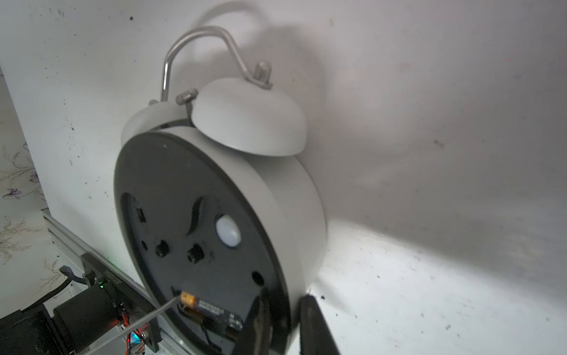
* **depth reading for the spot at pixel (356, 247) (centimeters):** 12.6
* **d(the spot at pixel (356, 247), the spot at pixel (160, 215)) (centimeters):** 9.6
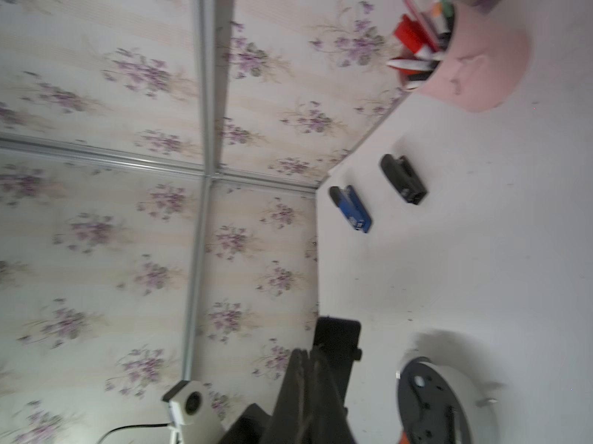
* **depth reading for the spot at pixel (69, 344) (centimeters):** 64.4
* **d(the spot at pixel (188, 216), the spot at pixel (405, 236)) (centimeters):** 65.9
